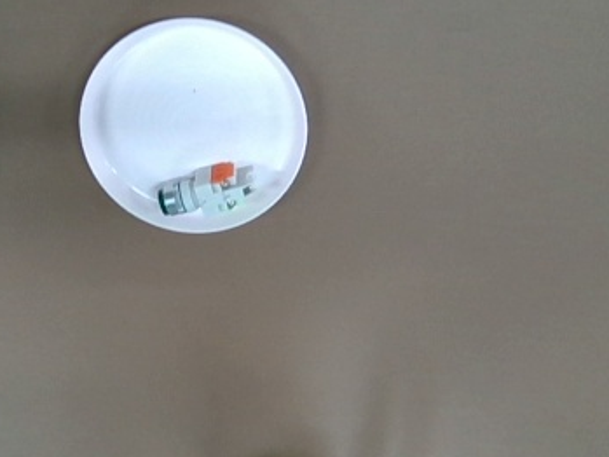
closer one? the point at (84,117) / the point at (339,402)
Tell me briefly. The point at (84,117) is closest.
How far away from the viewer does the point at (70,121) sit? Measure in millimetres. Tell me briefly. I'd say 552 millimetres.
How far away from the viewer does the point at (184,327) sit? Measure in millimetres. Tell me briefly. About 660 millimetres.
